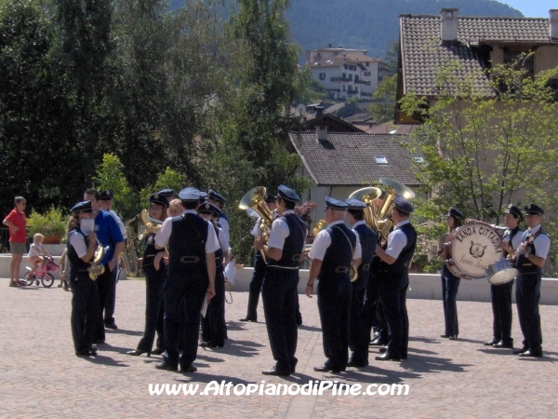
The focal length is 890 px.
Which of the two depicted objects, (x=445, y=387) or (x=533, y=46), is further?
(x=533, y=46)

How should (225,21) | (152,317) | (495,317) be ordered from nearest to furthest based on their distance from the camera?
(152,317) < (495,317) < (225,21)

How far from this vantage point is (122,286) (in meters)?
18.6

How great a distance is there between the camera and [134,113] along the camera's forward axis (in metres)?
34.6

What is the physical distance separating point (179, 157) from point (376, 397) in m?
28.8

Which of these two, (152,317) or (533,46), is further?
(533,46)

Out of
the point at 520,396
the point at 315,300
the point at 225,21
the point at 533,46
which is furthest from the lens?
the point at 225,21

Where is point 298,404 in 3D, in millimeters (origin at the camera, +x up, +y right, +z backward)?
(-1708, 175, -7840)

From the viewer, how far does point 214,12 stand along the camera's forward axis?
37594 millimetres

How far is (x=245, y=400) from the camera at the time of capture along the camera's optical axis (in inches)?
313

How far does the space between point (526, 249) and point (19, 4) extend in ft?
98.4

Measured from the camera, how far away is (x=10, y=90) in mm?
35688

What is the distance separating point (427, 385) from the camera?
29.2 ft

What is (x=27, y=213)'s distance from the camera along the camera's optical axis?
35.8 meters

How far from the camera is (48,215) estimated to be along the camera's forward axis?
24.0 m

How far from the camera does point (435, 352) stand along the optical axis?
11242mm

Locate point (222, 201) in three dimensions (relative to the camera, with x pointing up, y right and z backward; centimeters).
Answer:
(11, -77, -1220)

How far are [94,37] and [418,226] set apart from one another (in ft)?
55.9

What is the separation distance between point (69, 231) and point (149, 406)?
3311 millimetres

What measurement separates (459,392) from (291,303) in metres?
1.91

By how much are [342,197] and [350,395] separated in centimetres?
4535

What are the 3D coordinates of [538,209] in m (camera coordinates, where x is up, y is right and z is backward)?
(0.01, 3.15, -10.84)

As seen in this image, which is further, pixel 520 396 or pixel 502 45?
pixel 502 45
